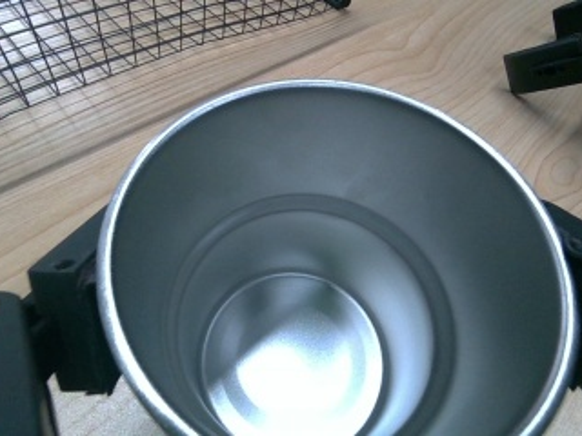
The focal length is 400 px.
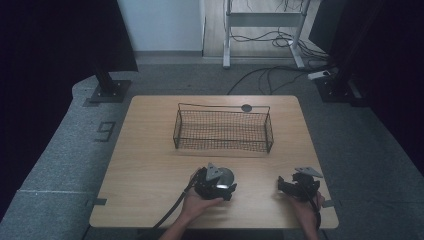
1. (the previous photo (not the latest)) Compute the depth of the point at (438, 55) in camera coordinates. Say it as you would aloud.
twenty-five centimetres
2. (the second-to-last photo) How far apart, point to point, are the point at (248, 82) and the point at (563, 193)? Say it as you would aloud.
seventeen centimetres
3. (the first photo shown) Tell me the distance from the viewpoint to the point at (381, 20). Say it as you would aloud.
twenty-seven centimetres
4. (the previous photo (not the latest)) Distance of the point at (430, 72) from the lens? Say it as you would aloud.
twenty-four centimetres
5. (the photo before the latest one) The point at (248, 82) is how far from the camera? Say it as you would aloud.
twenty-two centimetres
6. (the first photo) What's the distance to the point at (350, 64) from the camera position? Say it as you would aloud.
twenty-four centimetres
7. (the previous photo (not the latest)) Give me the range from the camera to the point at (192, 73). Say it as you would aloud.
twenty-two centimetres
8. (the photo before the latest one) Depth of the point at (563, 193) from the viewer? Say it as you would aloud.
nineteen centimetres
